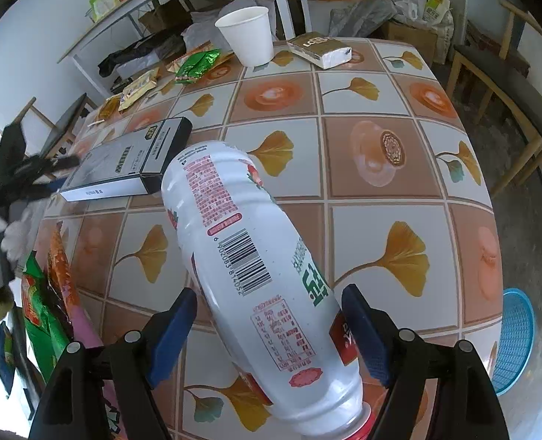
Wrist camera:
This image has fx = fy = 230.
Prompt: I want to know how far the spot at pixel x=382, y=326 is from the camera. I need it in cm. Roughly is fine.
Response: about 7 cm

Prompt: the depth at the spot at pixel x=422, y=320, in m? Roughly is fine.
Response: about 0.11 m

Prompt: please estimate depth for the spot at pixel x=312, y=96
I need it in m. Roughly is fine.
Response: about 0.22 m

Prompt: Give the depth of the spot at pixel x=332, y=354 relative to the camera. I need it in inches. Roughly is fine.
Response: about 3 in

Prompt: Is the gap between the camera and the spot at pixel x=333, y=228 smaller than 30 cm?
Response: yes

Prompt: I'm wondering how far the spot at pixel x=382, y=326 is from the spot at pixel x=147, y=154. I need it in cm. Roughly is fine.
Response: about 24 cm

